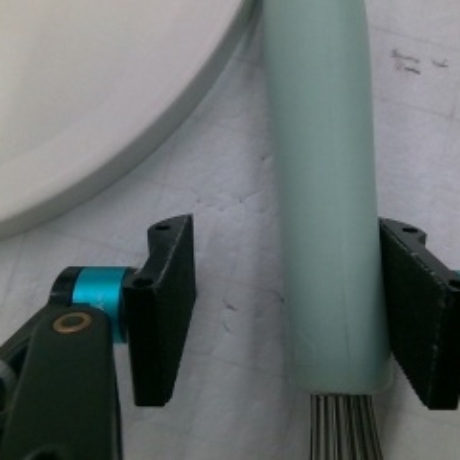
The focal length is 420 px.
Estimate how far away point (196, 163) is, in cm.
11.3
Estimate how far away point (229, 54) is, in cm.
11.4
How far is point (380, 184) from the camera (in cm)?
11.3
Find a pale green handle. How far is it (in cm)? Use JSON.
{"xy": [317, 31], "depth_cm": 9.3}
